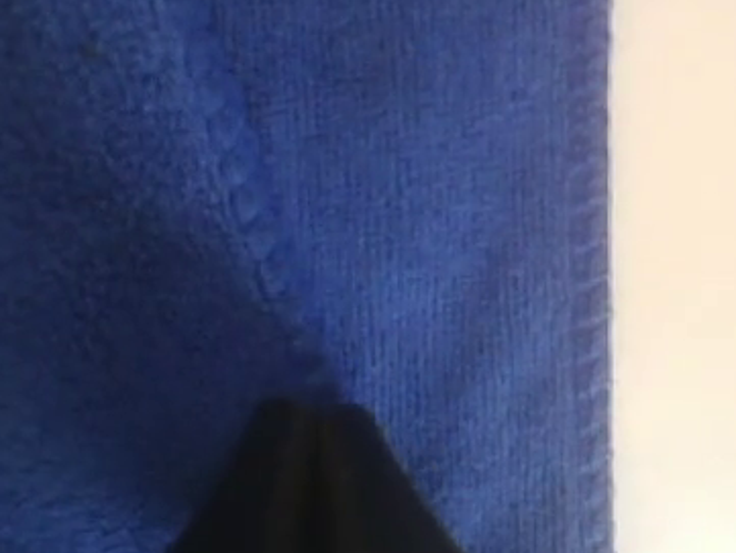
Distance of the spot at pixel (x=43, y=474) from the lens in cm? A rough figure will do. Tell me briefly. Looks like 11cm.
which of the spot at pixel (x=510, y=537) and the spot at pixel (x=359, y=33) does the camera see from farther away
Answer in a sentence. The spot at pixel (x=510, y=537) is deeper.
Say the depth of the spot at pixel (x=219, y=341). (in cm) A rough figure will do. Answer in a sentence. That's 11cm.
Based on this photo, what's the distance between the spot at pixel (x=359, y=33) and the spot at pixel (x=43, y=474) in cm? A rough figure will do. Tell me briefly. 6cm or so.
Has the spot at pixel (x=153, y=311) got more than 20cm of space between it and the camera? No.
